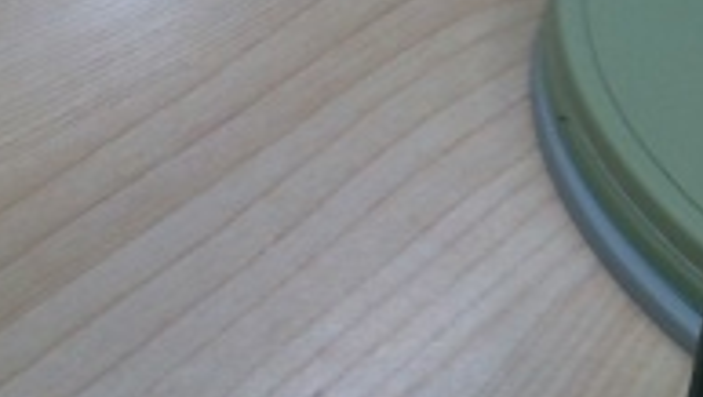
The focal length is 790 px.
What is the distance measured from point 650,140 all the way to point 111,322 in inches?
3.98

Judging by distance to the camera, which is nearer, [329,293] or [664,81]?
[329,293]

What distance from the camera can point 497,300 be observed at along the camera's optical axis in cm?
14.2

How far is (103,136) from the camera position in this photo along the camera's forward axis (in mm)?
155

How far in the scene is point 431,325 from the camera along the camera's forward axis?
0.138m

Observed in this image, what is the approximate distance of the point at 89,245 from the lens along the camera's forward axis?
139mm

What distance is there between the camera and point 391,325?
137mm

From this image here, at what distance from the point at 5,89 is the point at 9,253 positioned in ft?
0.138

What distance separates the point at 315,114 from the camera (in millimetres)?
165

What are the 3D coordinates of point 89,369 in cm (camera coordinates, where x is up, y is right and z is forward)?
(-2.8, -4.3, 12.4)

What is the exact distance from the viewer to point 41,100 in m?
0.159

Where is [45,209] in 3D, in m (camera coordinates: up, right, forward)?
(-0.002, -0.057, 0.142)

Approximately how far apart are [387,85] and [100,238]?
2.72 inches

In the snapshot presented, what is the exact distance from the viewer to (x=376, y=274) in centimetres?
14.3

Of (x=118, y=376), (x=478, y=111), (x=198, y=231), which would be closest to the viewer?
(x=118, y=376)

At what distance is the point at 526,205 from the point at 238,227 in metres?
0.055

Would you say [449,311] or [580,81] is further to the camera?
[580,81]

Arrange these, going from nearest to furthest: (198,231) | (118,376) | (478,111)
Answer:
(118,376) < (198,231) < (478,111)

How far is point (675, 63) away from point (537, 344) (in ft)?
0.214

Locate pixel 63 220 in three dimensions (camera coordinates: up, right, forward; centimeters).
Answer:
(-0.4, -5.3, 14.1)

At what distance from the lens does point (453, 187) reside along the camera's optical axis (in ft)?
0.517

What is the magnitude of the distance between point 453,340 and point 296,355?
0.027m

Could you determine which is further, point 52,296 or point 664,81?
point 664,81
